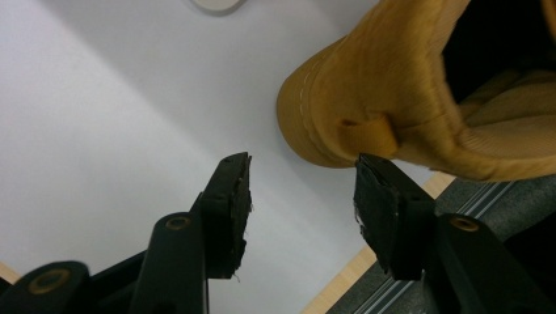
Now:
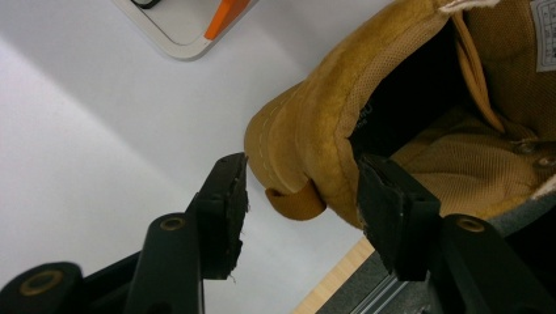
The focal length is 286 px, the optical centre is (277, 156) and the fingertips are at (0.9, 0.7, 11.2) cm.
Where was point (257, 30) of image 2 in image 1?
out of view
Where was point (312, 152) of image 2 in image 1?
[397, 70]
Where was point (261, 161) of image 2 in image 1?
[300, 119]
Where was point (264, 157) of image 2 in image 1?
[304, 114]
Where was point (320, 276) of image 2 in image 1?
[349, 257]
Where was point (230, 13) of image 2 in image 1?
out of view
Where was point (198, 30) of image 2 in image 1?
out of view
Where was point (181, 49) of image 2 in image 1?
[212, 1]
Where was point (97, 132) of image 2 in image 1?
[119, 90]
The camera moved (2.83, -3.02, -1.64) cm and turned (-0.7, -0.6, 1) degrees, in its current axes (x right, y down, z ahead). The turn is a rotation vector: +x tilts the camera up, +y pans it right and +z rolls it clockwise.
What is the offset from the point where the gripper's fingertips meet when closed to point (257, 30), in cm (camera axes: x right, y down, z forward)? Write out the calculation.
Match in image 1: out of view, so can't triangulate
Estimated depth ≈ 23.1 cm
Right of the camera = (x - centre x) * depth / focal length = (257 - 277) * 23.1 / 286 = -1.6 cm
Down from the camera = (y - centre y) * depth / focal length = (30 - 156) * 23.1 / 286 = -10.2 cm
From the fingertips = (right, down, depth) - fingertips = (-1.6, -10.2, 23.1) - (0.9, 0.7, 11.2) = (-2.5, -10.9, 11.9) cm
Between the fingers? no
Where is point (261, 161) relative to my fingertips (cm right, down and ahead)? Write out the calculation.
Match in image 1: (300, 119)
Lens distortion: small
Corrected for the turn = (300, 119) rotated by (0.7, 0.6, -1) degrees = (302, 115)
Shift in y = 115 - 161 = -46 px
Pixels from centre = 115 - 156 = -41 px
Depth = (focal length * move down - pixels from centre * move ahead) / shift = (286 * (-3.02) - (-41) * (-1.64)) / (-46) = (-863.72 - 67.24) / (-46) = -930.96 / (-46) = 20.2 cm
Right of the camera = (x - centre x) * depth / focal length = (261 - 277) * 20.2 / 286 = -1.1 cm
Down from the camera = (y - centre y) * depth / focal length = (161 - 156) * 20.2 / 286 = 0.4 cm
From the fingertips = (right, down, depth) - fingertips = (-1.1, 0.4, 20.2) - (0.9, 0.7, 11.2) = (-2.0, -0.3, 9.0) cm
Between the fingers? no
